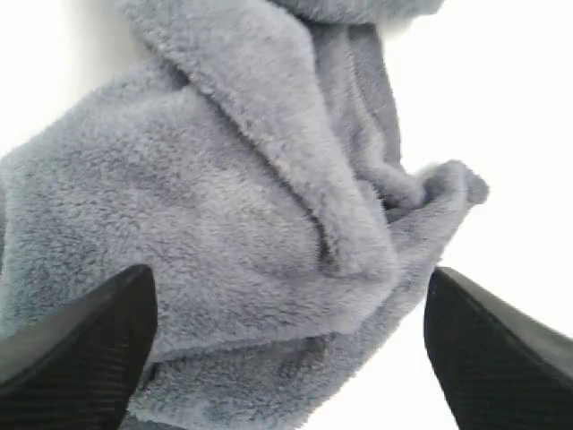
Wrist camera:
If I'm looking through this camera, how far away is the towel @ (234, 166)? I need it in cm.
Approx. 16.2 cm

Say whether the arm needs to shift left or right to align with the towel.
Left

Looking through the gripper camera, what's the vertical distance between the gripper's aim line and the towel? I need it in cm.
2.8 cm up

